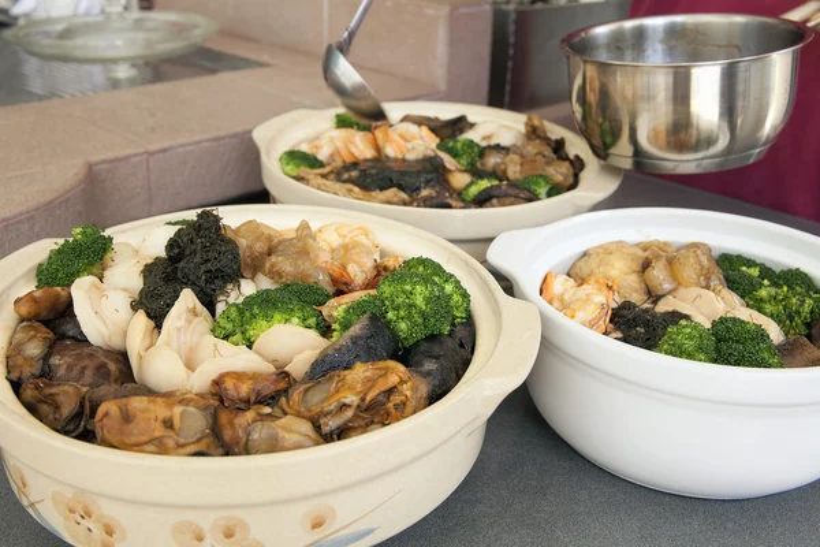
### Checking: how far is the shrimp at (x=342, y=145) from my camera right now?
110.4 cm

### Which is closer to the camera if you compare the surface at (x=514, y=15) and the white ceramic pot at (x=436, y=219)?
the white ceramic pot at (x=436, y=219)

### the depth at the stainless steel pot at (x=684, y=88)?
91.8 cm

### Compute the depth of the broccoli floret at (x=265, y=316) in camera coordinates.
79.2 cm

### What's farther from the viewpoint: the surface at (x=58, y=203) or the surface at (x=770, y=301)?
the surface at (x=58, y=203)

